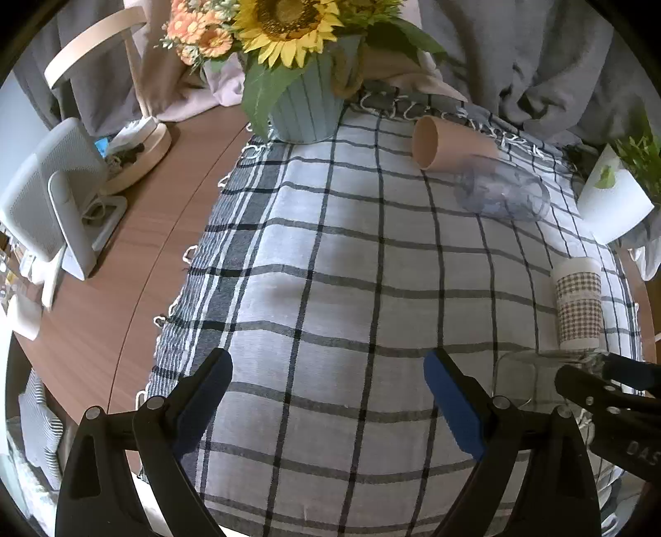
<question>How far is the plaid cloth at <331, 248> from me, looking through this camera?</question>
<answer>23.4 cm</answer>
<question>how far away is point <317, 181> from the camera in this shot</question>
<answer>27.3 cm</answer>
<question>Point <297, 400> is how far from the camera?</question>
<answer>17.8 cm</answer>
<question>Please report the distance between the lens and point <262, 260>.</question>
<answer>22.7 cm</answer>
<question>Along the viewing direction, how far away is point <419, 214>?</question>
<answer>25.4 cm</answer>
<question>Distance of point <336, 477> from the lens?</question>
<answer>15.0 cm</answer>
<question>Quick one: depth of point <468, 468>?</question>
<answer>14.5 cm</answer>
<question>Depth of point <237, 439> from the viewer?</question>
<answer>16.2 cm</answer>
